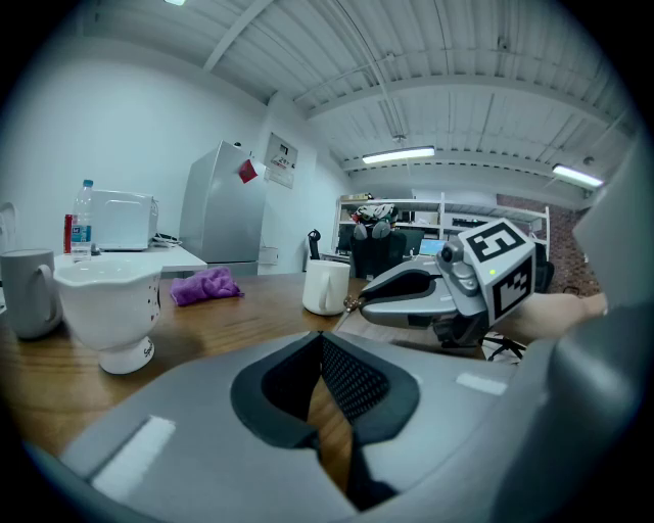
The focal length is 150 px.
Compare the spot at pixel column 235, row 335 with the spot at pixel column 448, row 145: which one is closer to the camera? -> The spot at pixel column 235, row 335
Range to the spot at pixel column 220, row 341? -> Roughly 0.15 metres
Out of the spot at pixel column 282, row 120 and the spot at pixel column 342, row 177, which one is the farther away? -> The spot at pixel column 342, row 177
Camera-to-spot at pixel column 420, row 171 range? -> Roughly 2.54 metres
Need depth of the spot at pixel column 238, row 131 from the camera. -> Roughly 1.18 metres
